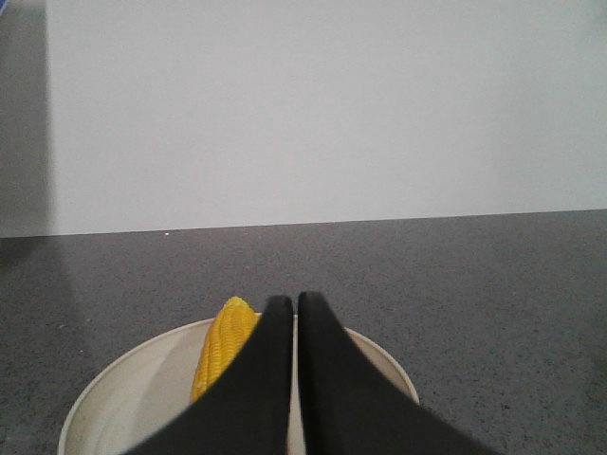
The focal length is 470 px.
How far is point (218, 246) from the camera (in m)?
0.590
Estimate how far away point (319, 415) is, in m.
0.068
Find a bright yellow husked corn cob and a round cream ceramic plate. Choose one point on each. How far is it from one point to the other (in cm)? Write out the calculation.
Bright yellow husked corn cob: at (225, 342), depth ≈ 28.4 cm
Round cream ceramic plate: at (115, 392), depth ≈ 29.5 cm
Offset across the image ≈ 7.7 cm
Depth offset = 29.5 - 28.4 = 1.1 cm
Straight-line distance = √(offset across the image² + depth offset²) = √(7.7² + 1.1²) = 7.8 cm
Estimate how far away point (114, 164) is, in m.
0.649
